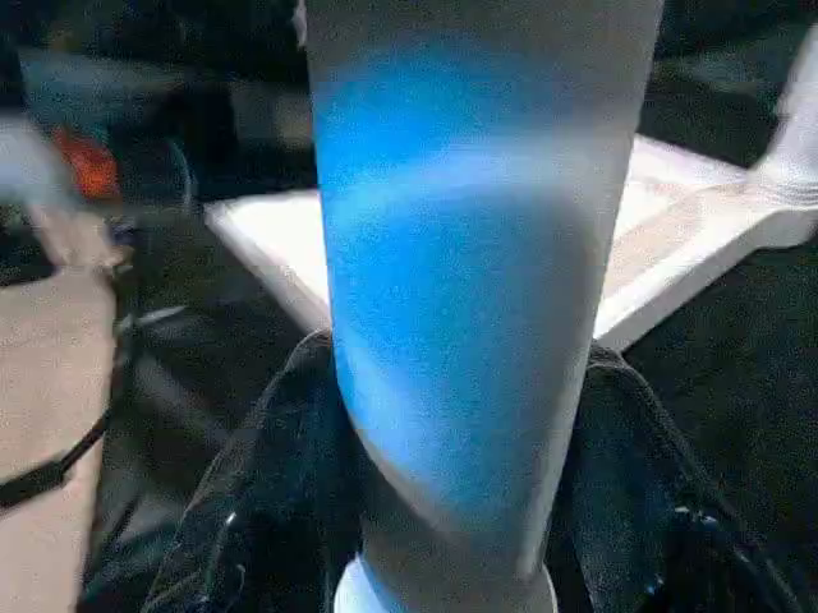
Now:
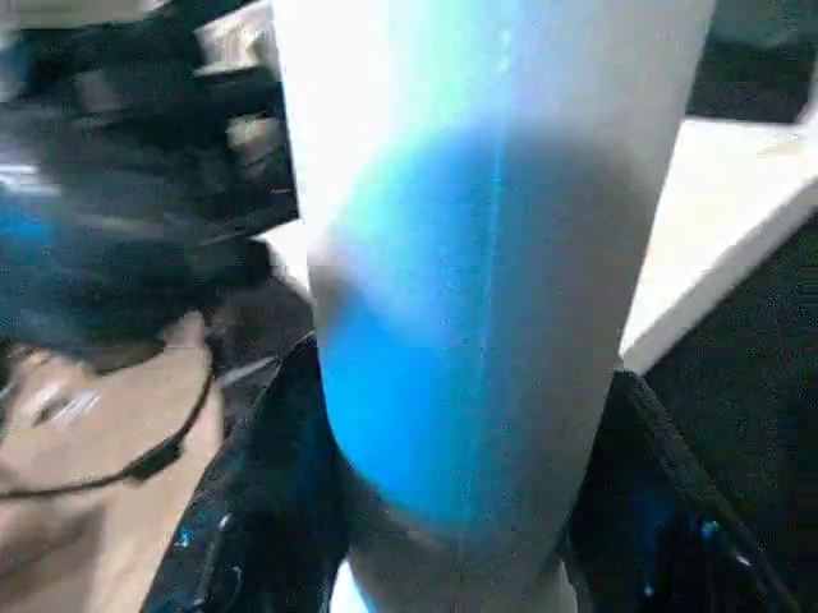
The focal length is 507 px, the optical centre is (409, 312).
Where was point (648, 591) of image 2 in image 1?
on the gripper
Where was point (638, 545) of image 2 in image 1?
on the gripper
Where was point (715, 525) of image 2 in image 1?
on the gripper
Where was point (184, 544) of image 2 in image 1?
on the gripper
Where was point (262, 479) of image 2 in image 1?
on the gripper
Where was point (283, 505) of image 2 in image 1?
on the gripper
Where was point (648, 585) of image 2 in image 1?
on the gripper
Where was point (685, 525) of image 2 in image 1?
on the gripper
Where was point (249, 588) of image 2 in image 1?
on the gripper
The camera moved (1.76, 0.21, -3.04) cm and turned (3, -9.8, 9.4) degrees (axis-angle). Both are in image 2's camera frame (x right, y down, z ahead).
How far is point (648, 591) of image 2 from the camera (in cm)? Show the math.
Same point in image 1: it moves with the camera, so can't triangulate
Estimated depth ≈ 6.5 cm
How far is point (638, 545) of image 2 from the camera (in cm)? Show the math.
Same point in image 1: it moves with the camera, so can't triangulate
Estimated depth ≈ 6.8 cm
